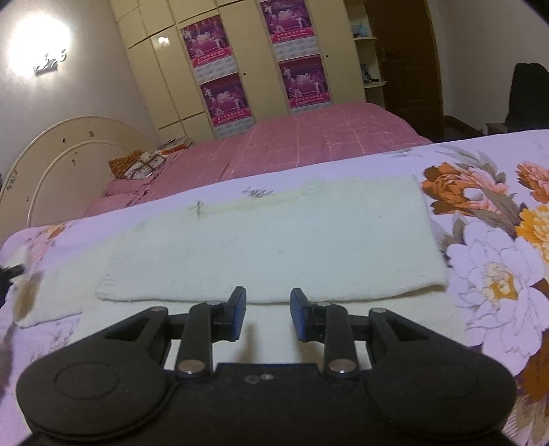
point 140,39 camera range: 1767 millimeters
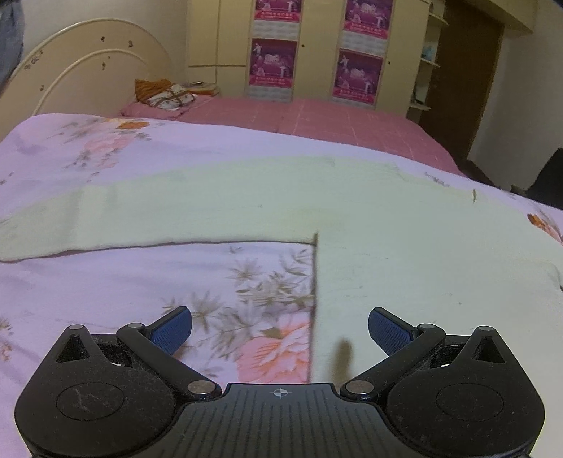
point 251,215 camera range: 243 millimeters
